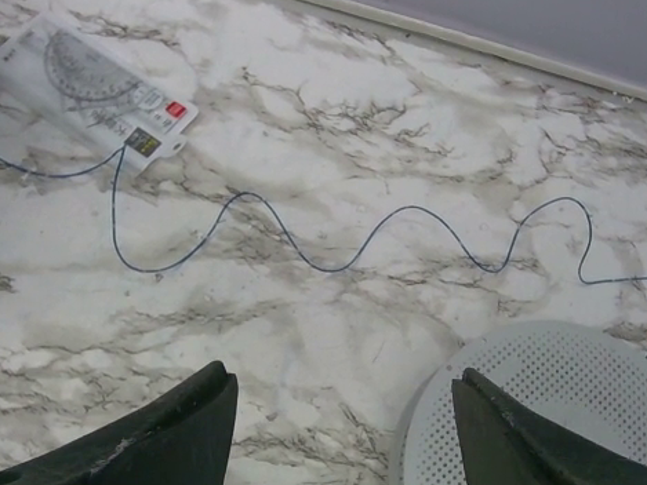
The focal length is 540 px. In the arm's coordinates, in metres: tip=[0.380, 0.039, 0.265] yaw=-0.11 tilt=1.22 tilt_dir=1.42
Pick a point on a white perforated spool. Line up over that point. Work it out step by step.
White perforated spool: pixel (574, 375)
Spot straight below the gripper: (319, 458)
Error right in the image ≈ 0.163 m
Error up in the image ≈ 0.046 m
Image right, in the arm's axes = (cos(yaw), sin(yaw)) = (cos(-0.11), sin(-0.11)) = (0.994, -0.110)
Image up, in the arm's axes = (-sin(yaw), cos(yaw)) = (0.110, 0.994)
Move = error right * image right + error up * image up = 0.163 * (0.994, -0.110) + 0.046 * (0.110, 0.994) = (0.167, 0.028) m
New position = tip + move = (0.380, 0.039) + (0.167, 0.028) = (0.547, 0.067) m
Distance to move = sqrt(0.167^2 + 0.028^2) = 0.169 m
Lined up before the move (within 0.02 m)? 0.169 >= 0.02, so no
